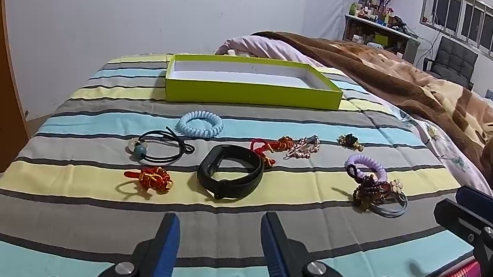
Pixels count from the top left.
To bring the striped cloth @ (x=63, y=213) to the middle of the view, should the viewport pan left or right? Left.
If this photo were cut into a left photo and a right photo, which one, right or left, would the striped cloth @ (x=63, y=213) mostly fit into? Left.
